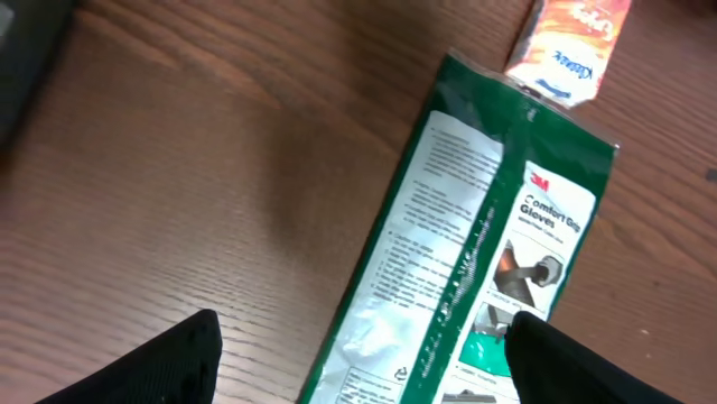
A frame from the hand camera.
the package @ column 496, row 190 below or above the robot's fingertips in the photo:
Above.
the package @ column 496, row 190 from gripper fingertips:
16.3 cm.
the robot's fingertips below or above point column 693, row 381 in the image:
Above.
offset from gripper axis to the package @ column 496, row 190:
Right by 8.5 cm, down by 2.1 cm.
